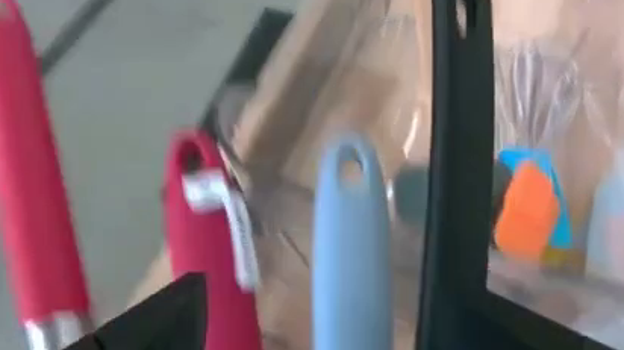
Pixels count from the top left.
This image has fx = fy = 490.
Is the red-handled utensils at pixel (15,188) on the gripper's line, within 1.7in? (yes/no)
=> No
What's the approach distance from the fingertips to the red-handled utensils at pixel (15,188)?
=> 5.3cm
